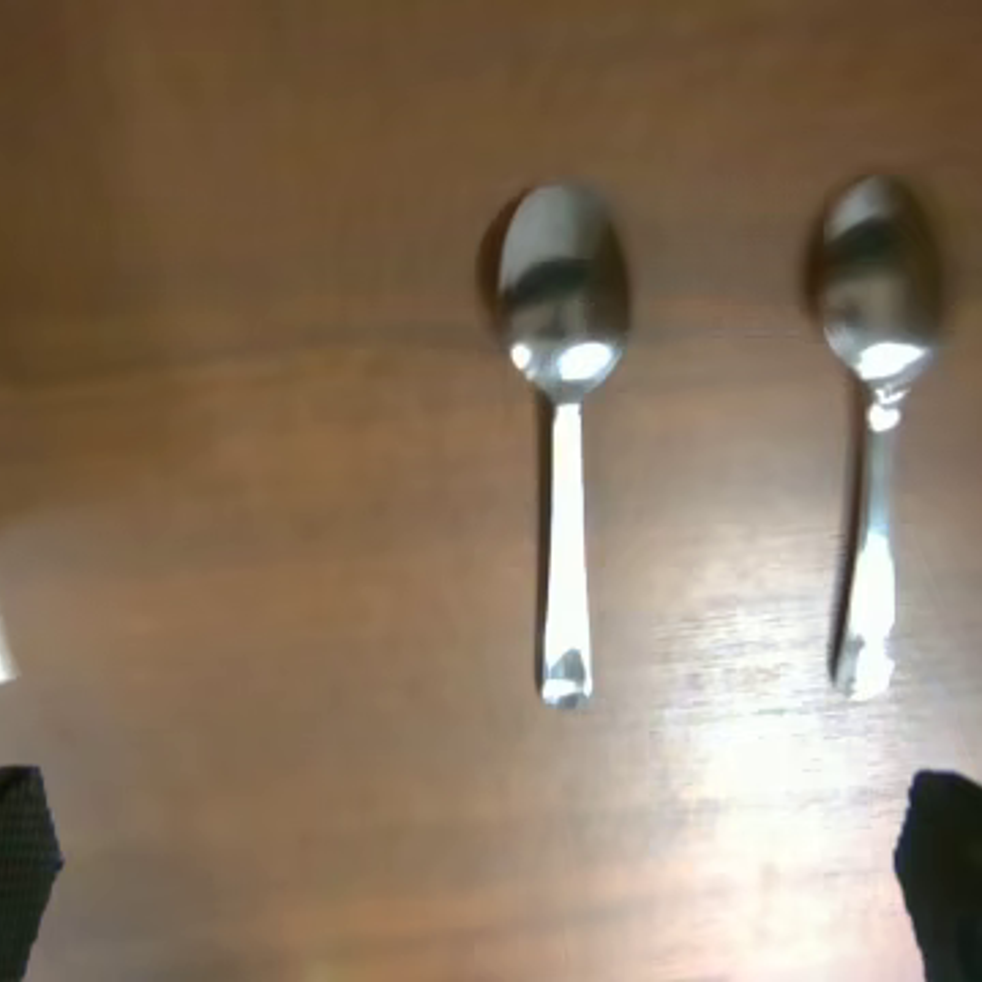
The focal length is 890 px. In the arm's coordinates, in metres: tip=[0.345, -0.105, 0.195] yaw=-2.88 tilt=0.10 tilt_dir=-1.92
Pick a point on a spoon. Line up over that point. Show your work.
Spoon: pixel (563, 271)
Where the gripper would land: (436, 377)
Error right in the image ≈ 0.039 m
Error up in the image ≈ 0.035 m
Image right, in the arm's axes = (cos(yaw), sin(yaw)) = (cos(-2.88), sin(-2.88)) = (-0.966, -0.259)
Image up, in the arm's axes = (-sin(yaw), cos(yaw)) = (0.259, -0.966)
Move = error right · image right + error up · image up = 0.039 · (-0.966, -0.259) + 0.035 · (0.259, -0.966) = (-0.029, -0.044) m
New position = tip + move = (0.345, -0.105) + (-0.029, -0.044) = (0.316, -0.149) m
Length of the move = √((-0.029)² + (-0.044)²) = 0.053 m
Lined up to begin with (within 0.02 m)? 0.053 ≥ 0.02, so no
